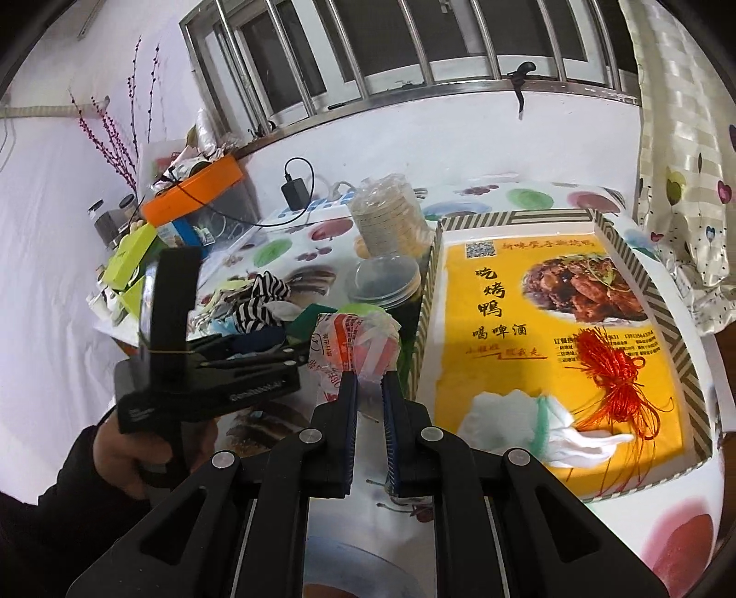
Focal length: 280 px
the green cuff seen at (542, 429) further than 19 cm from cam Answer: no
Pick the farther one: the point at (505, 225) or the crumpled red-and-white printed plastic bag seen at (354, 345). Tell me briefly. Answer: My answer is the point at (505, 225).
Could you estimate how far the point at (179, 202) is from the camera? Tell me briefly. Answer: Its depth is about 52.2 cm.
Looking at this photo, would you say the point at (127, 267) is nearer to the camera than the point at (252, 418)? Answer: no
Depth to the point at (440, 151), please. Tell me briefly. Answer: I'd estimate 50.7 cm.
What is the distance between the camera and the point at (472, 129)? Tell me briefly. Answer: About 45.3 cm from the camera.
Range to the point at (416, 353)? Tell me briefly. Answer: Roughly 20.6 cm from the viewpoint.
